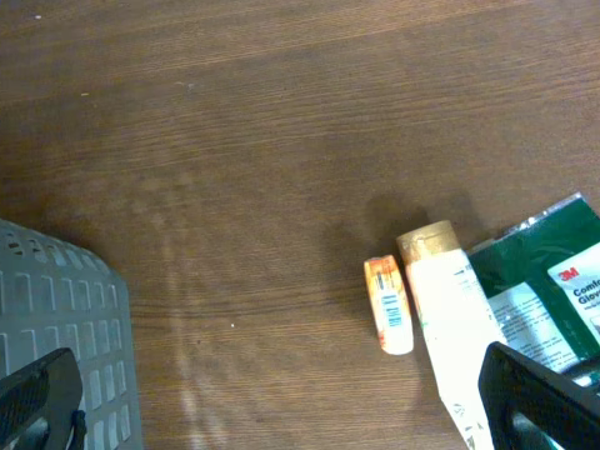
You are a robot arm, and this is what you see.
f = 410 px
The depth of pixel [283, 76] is 16.6 inches.
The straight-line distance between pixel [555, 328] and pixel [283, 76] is 13.5 inches.
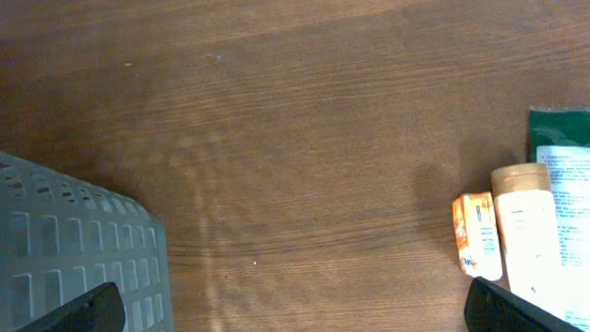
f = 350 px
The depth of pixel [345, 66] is 16.3 inches.
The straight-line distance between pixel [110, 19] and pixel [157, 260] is 13.5 inches.
